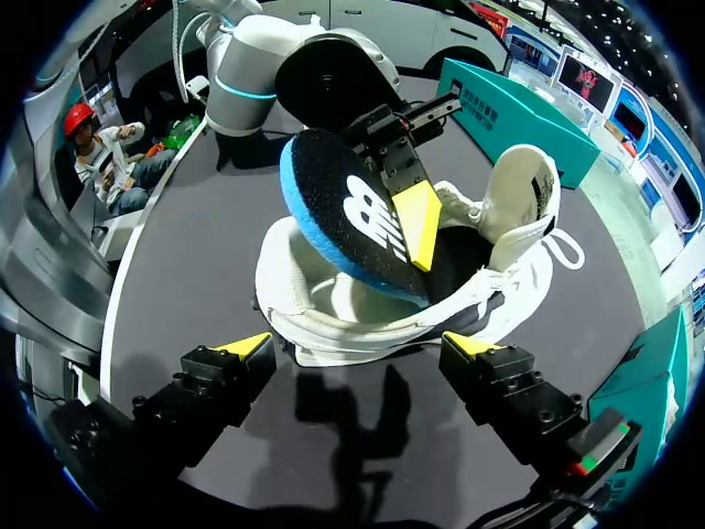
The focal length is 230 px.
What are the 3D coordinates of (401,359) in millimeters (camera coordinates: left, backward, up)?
(-42, -191, -94)

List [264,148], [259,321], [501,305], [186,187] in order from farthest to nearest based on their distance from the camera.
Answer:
[264,148] > [186,187] > [259,321] > [501,305]

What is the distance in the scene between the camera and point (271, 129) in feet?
1.301

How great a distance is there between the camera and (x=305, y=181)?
6.3cm

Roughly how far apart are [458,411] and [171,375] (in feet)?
0.936

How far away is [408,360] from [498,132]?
413 millimetres

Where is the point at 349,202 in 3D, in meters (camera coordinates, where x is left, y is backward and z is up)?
(0.002, -0.078, 0.018)

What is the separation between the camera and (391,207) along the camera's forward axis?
10.9cm

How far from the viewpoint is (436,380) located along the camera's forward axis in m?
0.180

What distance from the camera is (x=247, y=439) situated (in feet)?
0.463

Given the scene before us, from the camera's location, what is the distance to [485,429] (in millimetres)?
149

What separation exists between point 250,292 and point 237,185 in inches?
6.98

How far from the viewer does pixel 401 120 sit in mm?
129

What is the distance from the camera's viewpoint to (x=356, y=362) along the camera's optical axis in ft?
0.595

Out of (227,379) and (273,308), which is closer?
(227,379)

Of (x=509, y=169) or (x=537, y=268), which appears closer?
(x=509, y=169)

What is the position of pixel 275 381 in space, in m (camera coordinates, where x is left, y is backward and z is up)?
(0.069, -0.175, -0.112)

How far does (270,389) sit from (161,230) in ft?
0.905

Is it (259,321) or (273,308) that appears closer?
(273,308)

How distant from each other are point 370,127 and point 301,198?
0.105 m

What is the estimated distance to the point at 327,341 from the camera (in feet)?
0.419

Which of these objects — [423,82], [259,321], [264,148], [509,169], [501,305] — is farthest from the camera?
[423,82]
